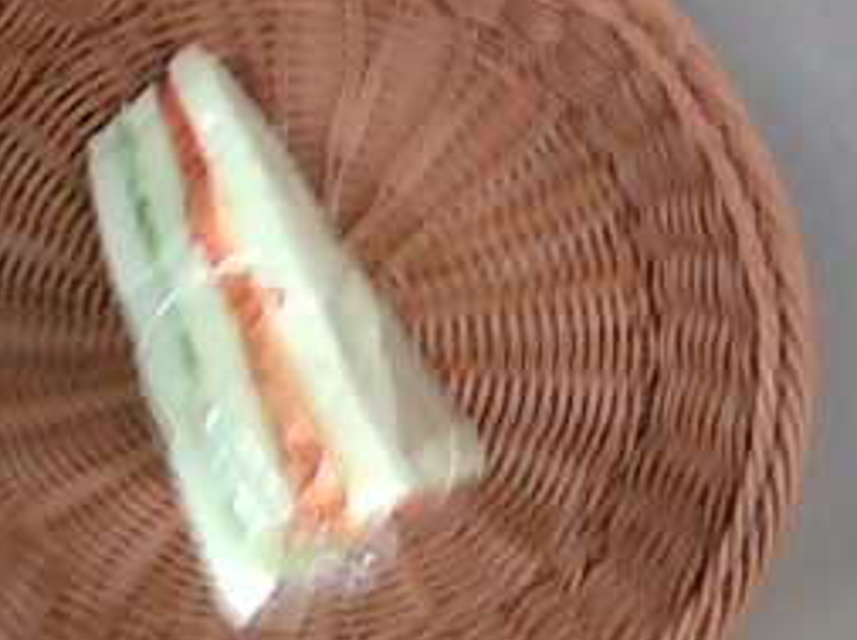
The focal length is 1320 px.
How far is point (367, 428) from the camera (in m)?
0.30
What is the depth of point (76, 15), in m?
0.37
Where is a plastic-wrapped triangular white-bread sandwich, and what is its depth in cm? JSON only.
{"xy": [313, 435], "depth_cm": 29.8}
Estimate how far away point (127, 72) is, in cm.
38.5
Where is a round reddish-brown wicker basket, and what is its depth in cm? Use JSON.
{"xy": [526, 143], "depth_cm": 38.9}
